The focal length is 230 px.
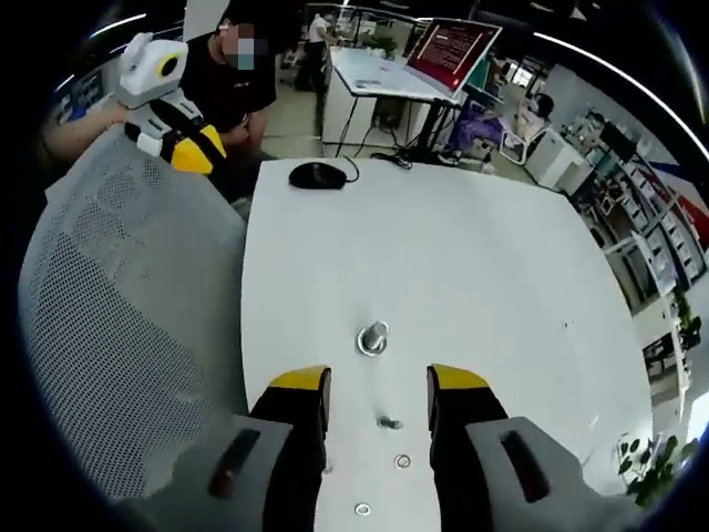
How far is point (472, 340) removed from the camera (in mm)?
320

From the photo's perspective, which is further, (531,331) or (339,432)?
(531,331)

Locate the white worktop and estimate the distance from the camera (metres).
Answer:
[465, 266], 0.401 metres

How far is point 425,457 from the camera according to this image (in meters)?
0.21

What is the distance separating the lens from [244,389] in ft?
0.80

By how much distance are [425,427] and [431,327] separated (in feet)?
0.47

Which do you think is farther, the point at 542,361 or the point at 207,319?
the point at 542,361

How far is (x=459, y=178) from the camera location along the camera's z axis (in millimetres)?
574

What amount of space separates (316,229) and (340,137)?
6.460 ft

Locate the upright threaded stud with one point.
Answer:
(373, 338)

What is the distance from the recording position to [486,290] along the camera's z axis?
380 millimetres

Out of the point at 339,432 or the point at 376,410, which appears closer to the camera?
the point at 339,432

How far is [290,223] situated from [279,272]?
97 millimetres

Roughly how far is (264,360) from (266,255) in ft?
0.53

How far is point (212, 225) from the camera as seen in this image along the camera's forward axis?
282 millimetres

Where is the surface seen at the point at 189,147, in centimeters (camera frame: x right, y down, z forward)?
(-17.9, -11.7, 16.0)

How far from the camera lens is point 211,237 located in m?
0.28

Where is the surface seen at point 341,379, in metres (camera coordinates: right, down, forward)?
(-0.034, 0.140, 0.261)

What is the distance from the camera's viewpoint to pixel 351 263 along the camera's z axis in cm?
35.8
